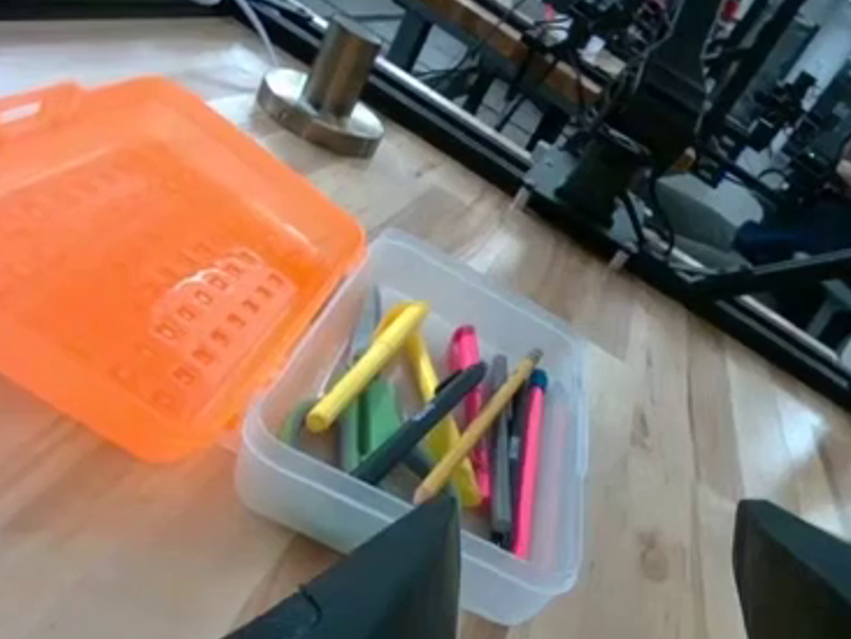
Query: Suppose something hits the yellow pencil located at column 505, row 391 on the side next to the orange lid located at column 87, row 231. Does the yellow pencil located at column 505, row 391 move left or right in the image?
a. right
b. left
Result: a. right
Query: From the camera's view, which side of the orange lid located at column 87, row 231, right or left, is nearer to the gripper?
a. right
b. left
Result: a. right
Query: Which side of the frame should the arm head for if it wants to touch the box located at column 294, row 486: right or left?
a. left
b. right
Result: a. left
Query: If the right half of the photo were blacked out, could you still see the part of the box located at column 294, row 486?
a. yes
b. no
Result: a. yes
